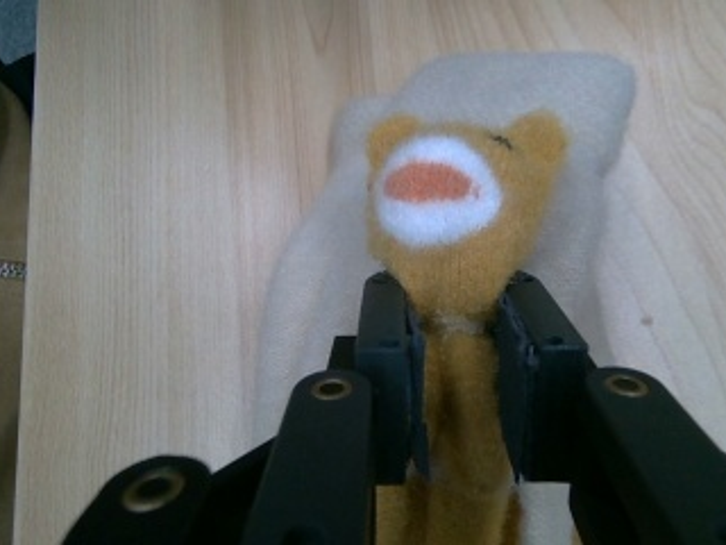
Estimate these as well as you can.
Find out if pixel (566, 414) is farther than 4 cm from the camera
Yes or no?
Yes

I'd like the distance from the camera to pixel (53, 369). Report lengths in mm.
Approximately 193 mm

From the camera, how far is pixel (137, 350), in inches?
Approximately 7.5 in

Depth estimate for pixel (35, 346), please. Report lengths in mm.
Approximately 196 mm

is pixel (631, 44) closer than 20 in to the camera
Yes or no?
Yes

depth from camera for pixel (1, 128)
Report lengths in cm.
Approximately 26.2 cm

